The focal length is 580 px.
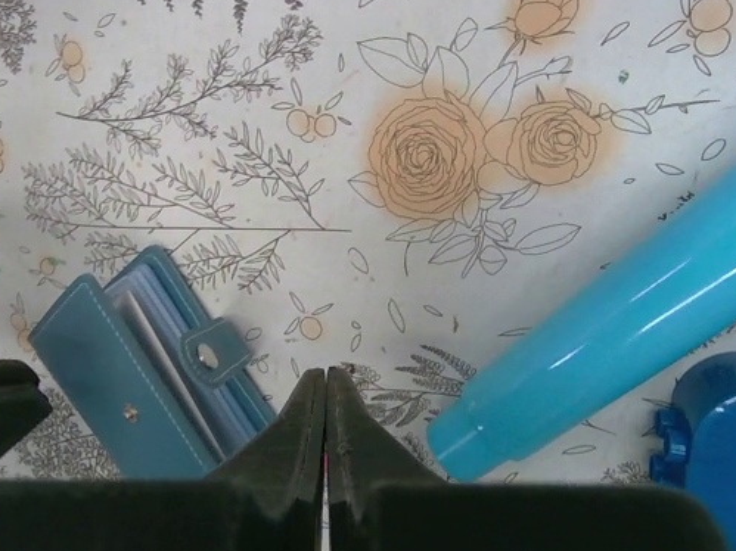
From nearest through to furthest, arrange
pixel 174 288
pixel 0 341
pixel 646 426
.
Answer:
pixel 646 426 → pixel 174 288 → pixel 0 341

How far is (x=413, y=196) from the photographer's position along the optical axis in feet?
0.671

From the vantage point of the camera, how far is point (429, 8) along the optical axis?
19.2cm

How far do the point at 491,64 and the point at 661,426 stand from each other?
0.126m

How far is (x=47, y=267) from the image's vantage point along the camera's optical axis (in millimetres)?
258

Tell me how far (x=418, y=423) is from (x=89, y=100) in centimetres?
18.7

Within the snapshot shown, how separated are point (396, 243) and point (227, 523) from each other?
0.589 feet

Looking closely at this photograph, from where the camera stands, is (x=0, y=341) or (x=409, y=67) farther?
(x=0, y=341)

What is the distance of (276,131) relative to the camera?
0.705 feet

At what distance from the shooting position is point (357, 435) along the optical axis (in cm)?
9.7

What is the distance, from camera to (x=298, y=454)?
8.8 centimetres

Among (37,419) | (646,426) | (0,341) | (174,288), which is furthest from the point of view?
(0,341)

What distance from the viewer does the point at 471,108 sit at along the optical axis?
19.4 cm

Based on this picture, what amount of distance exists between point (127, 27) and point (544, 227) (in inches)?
6.90

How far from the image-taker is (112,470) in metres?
0.269

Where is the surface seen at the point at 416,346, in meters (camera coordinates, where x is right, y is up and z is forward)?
(0.018, -0.026, 0.214)

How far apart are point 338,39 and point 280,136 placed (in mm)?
39

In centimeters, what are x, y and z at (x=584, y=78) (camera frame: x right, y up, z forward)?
(6.6, 6.0, 18.4)

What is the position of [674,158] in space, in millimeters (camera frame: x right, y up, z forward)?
(92, 35, 180)

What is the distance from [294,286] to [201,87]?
8.4 cm

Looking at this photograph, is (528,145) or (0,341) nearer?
(528,145)

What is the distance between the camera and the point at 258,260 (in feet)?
0.742

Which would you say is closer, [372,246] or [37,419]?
[37,419]
